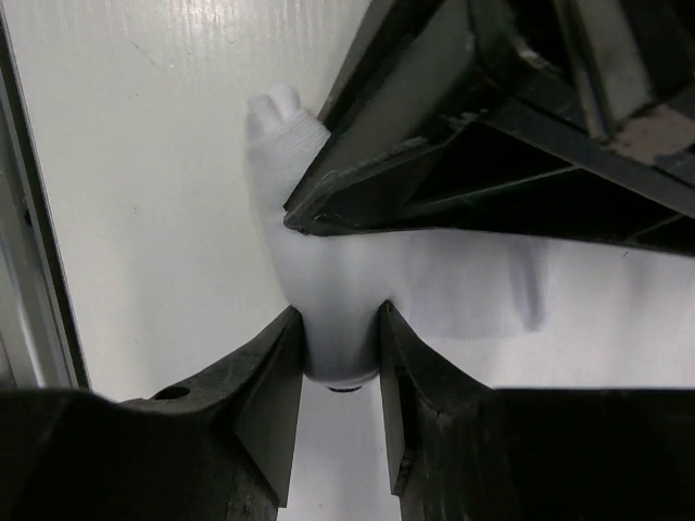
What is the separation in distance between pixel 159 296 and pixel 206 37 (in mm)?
93

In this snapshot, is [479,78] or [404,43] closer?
[479,78]

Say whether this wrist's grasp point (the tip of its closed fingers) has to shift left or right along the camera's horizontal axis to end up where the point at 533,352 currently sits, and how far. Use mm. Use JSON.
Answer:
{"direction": "right", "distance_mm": 82}

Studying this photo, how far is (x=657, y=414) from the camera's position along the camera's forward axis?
3.2 cm

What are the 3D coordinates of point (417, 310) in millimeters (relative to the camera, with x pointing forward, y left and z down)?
(172, -25, 21)

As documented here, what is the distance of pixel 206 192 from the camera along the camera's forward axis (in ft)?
0.49

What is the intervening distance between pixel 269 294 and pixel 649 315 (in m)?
0.16

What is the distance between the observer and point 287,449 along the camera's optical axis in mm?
107

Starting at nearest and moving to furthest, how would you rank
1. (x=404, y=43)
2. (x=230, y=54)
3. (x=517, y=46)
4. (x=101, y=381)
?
(x=517, y=46), (x=404, y=43), (x=230, y=54), (x=101, y=381)

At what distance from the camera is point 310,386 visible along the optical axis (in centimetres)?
18.0

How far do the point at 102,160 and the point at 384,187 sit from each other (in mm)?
105

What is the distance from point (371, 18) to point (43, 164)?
0.12 m

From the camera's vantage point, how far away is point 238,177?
0.488 feet

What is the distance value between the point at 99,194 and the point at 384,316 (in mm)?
107

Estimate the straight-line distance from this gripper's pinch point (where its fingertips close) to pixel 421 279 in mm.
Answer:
37

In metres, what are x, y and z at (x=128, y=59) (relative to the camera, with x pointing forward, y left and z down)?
(0.134, 0.072, -0.063)

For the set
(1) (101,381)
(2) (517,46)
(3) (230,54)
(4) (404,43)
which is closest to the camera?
(2) (517,46)

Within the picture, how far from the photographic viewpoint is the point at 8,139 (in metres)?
0.14

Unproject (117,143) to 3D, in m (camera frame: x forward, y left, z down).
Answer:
(0.142, 0.080, -0.038)

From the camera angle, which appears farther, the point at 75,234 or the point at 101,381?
the point at 101,381

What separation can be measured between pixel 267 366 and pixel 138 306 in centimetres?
9.7

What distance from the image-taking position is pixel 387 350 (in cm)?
11.1

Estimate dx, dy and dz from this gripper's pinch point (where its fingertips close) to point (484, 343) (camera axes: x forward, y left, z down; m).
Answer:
(0.031, -0.060, 0.018)

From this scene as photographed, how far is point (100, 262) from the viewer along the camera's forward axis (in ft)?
0.51

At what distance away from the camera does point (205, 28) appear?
0.435 ft

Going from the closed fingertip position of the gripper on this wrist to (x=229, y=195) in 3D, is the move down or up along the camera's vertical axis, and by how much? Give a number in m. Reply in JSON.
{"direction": "up", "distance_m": 0.041}
